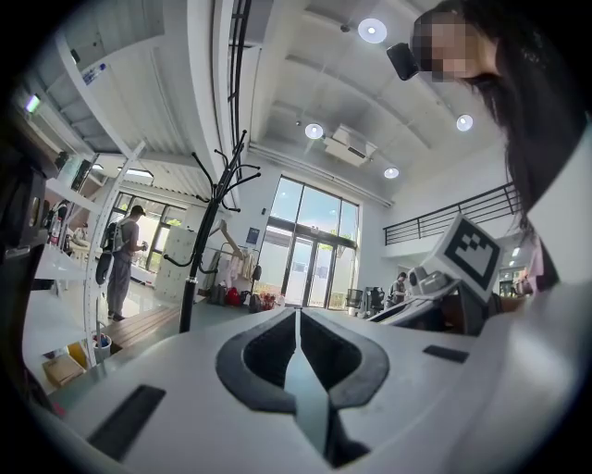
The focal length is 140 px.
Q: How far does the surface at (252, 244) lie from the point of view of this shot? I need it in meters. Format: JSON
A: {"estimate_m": 3.840}
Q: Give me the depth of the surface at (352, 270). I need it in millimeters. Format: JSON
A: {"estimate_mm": 5003}
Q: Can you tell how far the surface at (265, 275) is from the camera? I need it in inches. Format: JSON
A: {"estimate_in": 154.6}
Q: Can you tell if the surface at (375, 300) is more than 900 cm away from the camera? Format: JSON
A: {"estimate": false}
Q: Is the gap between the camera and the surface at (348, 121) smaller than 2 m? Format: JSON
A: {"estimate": false}
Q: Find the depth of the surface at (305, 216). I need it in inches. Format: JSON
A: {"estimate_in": 188.1}
